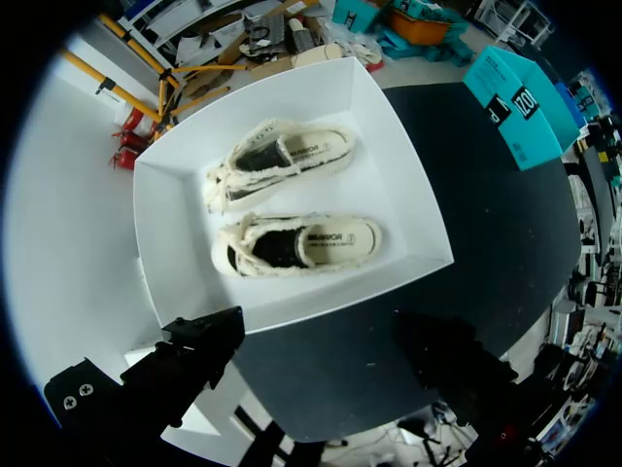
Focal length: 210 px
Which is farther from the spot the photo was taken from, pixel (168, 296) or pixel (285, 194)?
Pixel (285, 194).
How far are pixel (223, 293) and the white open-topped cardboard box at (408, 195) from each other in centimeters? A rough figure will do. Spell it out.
Thirty-five centimetres.
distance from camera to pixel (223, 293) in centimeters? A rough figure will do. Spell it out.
Thirty-four centimetres.
